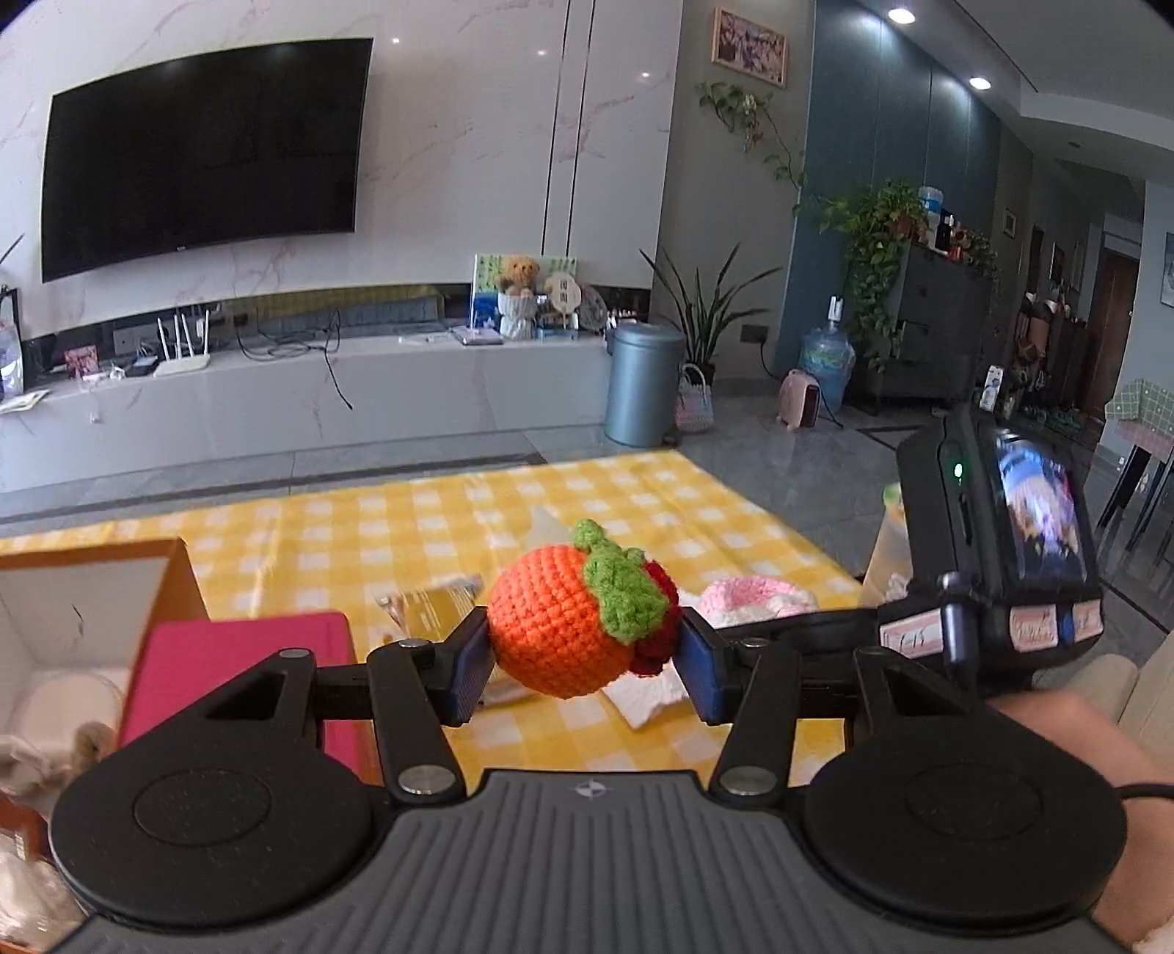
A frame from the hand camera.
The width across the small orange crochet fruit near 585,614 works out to 4.3 cm.
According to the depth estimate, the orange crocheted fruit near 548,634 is 11.0 cm from the camera.
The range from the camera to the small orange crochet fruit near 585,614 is 11.2 cm.
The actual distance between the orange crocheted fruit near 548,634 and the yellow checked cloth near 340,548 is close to 41.6 cm.
